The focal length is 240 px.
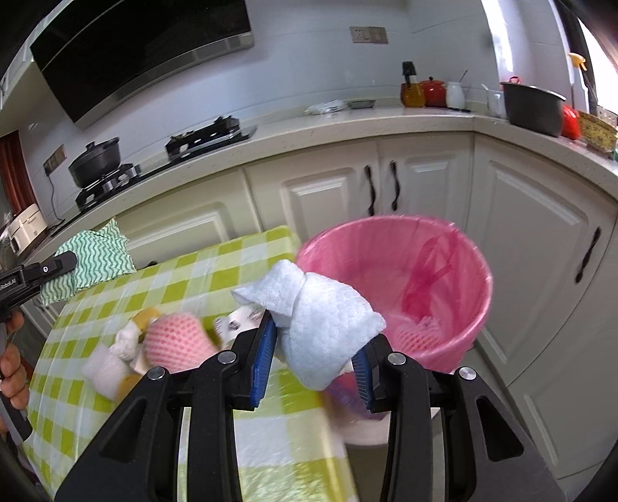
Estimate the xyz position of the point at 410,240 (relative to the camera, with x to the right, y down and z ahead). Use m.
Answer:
(0.153, -0.022, 0.341)

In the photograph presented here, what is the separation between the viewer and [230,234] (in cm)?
54.0

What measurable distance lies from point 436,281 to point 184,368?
0.374 m

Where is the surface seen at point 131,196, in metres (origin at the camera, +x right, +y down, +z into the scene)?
(-0.391, -0.130, 0.402)

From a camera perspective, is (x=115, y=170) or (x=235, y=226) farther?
(x=115, y=170)

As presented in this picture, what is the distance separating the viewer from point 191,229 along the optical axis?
1.664 ft

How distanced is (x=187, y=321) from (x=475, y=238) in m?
0.760

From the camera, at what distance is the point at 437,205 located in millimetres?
588

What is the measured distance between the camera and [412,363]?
70 millimetres

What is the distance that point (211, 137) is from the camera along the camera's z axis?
0.578 m

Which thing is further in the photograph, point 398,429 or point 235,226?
point 235,226

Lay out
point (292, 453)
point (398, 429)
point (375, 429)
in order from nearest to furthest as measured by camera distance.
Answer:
point (398, 429) → point (292, 453) → point (375, 429)

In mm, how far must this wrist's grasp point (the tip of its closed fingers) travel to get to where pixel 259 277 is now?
285

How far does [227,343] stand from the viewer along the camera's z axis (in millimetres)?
245

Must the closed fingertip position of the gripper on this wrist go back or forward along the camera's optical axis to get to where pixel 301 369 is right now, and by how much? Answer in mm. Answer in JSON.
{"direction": "back", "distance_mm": 38}

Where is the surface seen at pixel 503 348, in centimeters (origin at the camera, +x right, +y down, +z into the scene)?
(60.8, 29.4, 52.3)

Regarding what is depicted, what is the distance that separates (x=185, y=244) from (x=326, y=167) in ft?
1.240

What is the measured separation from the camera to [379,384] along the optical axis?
6.7 cm

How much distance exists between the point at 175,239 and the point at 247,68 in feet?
2.516

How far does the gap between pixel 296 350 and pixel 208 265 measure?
420 millimetres

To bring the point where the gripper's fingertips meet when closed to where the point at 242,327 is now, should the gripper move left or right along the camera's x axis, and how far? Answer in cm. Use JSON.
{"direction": "left", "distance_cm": 7.9}

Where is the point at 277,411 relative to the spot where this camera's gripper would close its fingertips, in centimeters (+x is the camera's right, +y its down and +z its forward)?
(-3.5, 12.9, 8.3)

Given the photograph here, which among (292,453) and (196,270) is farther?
(196,270)

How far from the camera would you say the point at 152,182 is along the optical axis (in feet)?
1.309

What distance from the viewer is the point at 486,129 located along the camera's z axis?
396 mm

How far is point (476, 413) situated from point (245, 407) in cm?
7.1

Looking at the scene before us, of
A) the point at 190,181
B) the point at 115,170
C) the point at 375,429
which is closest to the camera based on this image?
the point at 375,429
